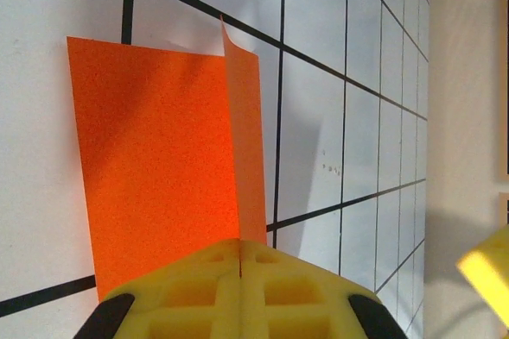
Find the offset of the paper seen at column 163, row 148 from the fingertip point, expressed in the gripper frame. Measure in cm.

2.5 to the left / 1.5 up / 3.6 forward

